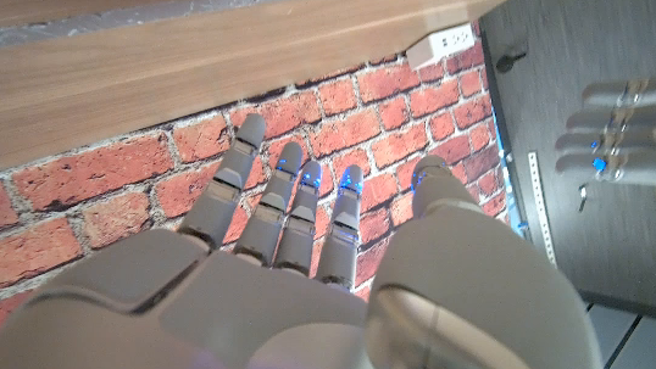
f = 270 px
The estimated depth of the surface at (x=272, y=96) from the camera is 51.1 cm.
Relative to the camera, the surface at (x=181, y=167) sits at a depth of 43.0 cm.
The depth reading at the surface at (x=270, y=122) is 50.5 cm.
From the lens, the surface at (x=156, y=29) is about 21.5 cm away.
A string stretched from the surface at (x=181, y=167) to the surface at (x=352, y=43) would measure 33.2 cm.
